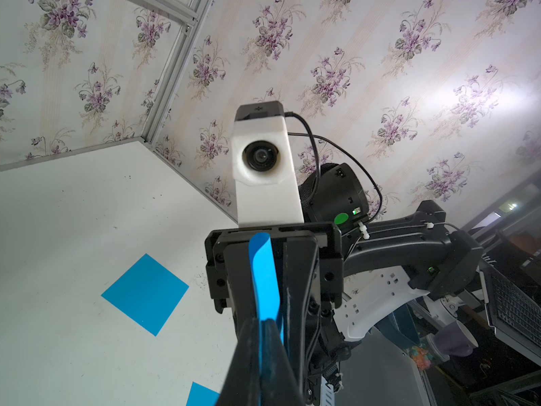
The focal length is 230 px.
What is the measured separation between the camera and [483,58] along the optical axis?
606mm

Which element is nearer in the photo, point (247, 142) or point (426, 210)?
point (247, 142)

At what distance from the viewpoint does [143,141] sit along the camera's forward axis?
803 millimetres

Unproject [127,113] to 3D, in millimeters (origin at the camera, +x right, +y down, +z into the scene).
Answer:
(-446, -263, 691)

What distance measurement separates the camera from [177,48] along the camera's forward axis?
68.5 cm

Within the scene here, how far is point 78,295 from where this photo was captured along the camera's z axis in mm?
374

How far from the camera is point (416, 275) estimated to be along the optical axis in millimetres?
400

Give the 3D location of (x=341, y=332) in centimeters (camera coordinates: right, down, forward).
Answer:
(15.6, 26.9, 51.4)

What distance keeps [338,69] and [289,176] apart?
0.645 m

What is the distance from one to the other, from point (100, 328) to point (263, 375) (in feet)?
1.409

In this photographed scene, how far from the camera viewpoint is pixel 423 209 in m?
0.402

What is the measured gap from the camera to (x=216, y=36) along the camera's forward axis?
683 mm

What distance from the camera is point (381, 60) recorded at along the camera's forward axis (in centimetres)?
64.4

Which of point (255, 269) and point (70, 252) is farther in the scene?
point (70, 252)

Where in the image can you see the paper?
(263, 278)

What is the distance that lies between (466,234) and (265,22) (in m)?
0.684

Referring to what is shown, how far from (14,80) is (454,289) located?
835mm

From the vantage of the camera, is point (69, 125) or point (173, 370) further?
point (69, 125)
